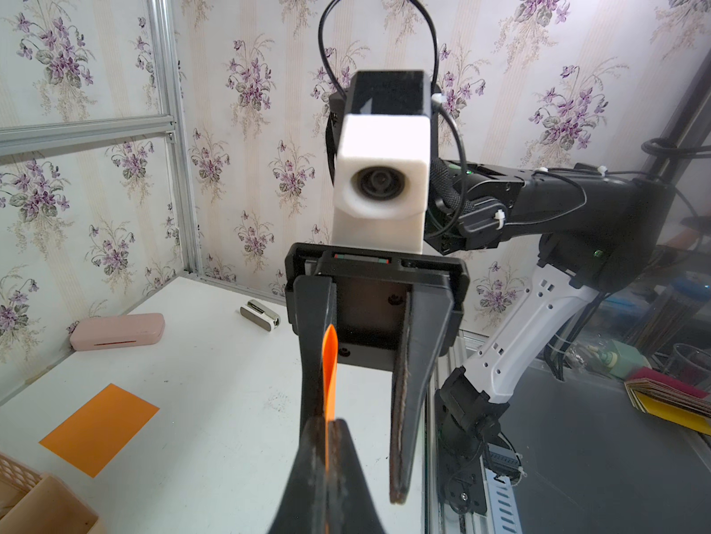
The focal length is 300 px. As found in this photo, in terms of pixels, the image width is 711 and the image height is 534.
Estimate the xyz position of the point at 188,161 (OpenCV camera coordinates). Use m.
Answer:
(-0.460, -0.272, 0.781)

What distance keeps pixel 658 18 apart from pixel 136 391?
3.508ft

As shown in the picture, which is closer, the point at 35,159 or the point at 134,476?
the point at 134,476

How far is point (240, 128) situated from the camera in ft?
2.383

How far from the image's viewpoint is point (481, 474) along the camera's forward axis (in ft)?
1.667

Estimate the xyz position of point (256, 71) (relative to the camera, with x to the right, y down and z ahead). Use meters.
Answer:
(-0.232, -0.422, 0.668)

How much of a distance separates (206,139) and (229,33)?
0.236 metres

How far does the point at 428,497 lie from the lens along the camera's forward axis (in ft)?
1.576

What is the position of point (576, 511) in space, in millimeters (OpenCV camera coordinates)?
(341, 357, 502)

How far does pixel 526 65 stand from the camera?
0.581m

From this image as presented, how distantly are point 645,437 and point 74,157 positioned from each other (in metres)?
1.232

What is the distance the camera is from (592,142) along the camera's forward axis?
0.609m

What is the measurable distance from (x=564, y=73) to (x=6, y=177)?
0.981 meters

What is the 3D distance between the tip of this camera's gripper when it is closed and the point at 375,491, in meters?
0.467

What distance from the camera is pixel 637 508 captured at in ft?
1.723

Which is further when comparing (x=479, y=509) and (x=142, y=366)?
(x=142, y=366)

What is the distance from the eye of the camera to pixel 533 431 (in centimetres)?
60.6

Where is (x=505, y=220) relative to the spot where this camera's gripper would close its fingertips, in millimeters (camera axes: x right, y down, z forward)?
(146, -90, 197)

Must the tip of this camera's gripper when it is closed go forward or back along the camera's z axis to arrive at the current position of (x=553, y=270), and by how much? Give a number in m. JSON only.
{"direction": "forward", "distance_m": 0.317}

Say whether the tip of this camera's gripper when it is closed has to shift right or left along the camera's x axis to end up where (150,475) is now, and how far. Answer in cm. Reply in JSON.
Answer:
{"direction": "left", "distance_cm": 29.8}

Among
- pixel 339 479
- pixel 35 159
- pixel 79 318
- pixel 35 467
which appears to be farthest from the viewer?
pixel 79 318

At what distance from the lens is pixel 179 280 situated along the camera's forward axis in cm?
81.3

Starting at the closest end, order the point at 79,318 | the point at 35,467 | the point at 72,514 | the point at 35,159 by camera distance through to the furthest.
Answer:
the point at 72,514 → the point at 35,467 → the point at 35,159 → the point at 79,318

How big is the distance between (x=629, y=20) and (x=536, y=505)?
2.452ft

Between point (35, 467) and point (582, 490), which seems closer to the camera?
point (35, 467)

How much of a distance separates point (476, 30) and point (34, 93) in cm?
78.6

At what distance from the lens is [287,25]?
62.3 centimetres
